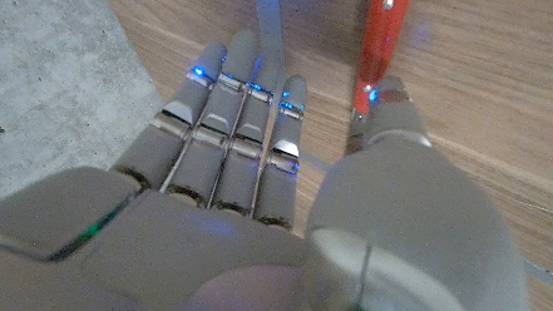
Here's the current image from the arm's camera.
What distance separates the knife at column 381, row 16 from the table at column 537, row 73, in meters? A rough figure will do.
Approx. 0.07 m.
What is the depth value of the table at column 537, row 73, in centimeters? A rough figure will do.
Approx. 12 cm.
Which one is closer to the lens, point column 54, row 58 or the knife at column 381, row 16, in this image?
The knife at column 381, row 16.
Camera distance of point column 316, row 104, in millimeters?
Approx. 221 mm.
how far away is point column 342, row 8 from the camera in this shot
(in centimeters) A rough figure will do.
Approx. 15 cm.
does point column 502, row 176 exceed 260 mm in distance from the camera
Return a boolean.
False
